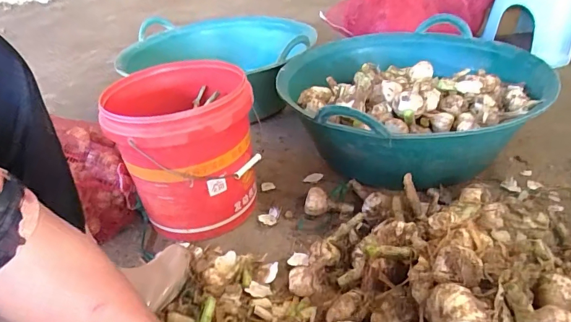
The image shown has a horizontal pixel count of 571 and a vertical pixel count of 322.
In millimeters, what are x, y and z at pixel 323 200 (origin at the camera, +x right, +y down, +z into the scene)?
(71, 74, 768)

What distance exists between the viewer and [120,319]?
267 mm

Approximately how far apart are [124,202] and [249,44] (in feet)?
2.608

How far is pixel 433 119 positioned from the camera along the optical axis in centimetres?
79.5

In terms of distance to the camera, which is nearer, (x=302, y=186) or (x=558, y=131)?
(x=302, y=186)

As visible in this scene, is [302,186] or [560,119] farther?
[560,119]

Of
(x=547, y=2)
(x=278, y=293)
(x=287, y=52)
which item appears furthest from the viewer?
(x=547, y=2)

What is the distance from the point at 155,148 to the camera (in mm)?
635

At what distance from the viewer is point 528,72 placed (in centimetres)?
90.5

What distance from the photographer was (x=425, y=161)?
29.46 inches

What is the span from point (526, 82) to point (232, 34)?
91.1 cm

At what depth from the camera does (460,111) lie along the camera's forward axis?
811 mm

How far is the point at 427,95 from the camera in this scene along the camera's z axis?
0.801m

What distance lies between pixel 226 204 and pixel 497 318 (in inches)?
18.26

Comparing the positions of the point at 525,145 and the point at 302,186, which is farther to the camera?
the point at 525,145

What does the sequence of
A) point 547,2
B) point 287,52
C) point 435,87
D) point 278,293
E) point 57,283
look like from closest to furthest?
point 57,283
point 278,293
point 435,87
point 287,52
point 547,2

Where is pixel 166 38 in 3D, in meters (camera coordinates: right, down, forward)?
(-0.414, -0.428, 1.446)

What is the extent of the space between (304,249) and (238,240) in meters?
0.126

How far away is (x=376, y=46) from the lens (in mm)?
1123

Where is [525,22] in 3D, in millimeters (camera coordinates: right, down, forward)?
(915, -527, 1588)

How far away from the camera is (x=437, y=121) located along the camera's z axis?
79.1 centimetres

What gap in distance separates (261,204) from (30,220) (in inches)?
23.89

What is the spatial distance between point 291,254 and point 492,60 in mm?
697
